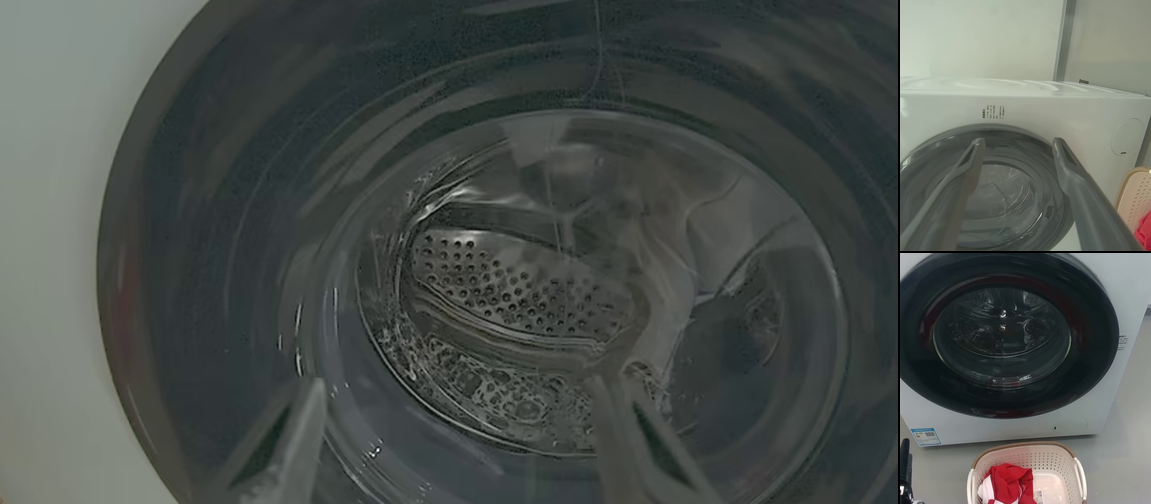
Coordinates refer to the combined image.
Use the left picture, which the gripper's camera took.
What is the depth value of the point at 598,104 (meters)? 0.303 meters or so.
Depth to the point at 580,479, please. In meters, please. About 0.421 meters.
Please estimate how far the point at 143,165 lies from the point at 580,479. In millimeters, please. Best guess: 304 millimeters.
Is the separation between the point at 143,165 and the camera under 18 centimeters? nope
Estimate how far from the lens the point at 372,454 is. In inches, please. It's 16.3 inches away.
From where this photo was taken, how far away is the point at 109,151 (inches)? Depth: 13.0 inches.
